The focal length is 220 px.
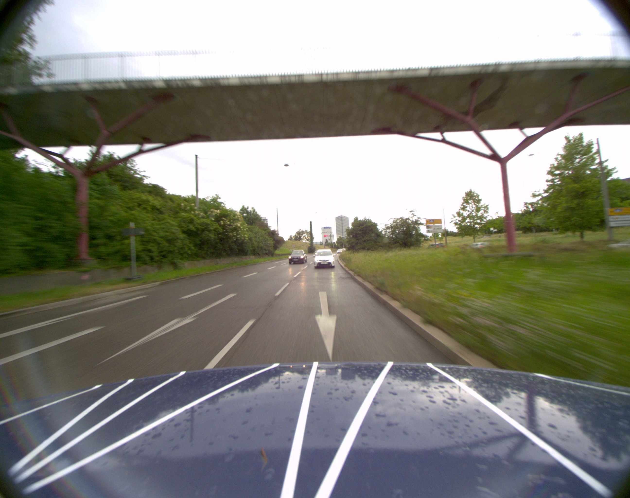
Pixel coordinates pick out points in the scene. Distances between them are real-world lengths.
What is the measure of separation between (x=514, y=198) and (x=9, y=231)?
62.5 feet

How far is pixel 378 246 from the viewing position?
80.6 ft

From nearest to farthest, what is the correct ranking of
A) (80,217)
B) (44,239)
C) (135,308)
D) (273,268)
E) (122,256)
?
(135,308) < (44,239) < (80,217) < (122,256) < (273,268)

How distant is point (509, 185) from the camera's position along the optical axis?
9891 mm

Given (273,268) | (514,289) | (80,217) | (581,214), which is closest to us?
(514,289)

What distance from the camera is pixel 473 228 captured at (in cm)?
4393

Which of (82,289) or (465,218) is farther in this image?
(465,218)

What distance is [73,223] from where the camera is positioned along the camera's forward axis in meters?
9.62

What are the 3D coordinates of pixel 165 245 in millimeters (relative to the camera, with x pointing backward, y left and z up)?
(-14159, 9666, 391)

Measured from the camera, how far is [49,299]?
7.24 meters

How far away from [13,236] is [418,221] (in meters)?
29.7

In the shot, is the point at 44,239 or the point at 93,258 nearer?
the point at 44,239

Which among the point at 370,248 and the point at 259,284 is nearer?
the point at 259,284

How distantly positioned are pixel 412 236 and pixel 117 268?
1067 inches

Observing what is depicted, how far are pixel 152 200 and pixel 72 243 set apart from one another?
8.30 metres

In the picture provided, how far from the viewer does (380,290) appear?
730 cm

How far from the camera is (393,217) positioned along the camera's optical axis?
28338 millimetres

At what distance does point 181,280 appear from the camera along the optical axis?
12822 millimetres

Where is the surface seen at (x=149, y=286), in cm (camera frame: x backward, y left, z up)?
(-1080, 812, -169)

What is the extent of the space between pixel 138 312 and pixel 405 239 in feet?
82.6

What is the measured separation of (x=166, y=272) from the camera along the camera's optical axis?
14.8m

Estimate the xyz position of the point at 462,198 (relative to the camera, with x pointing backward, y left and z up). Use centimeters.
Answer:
(-4591, -3038, 1102)

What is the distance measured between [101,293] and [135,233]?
11.2 ft
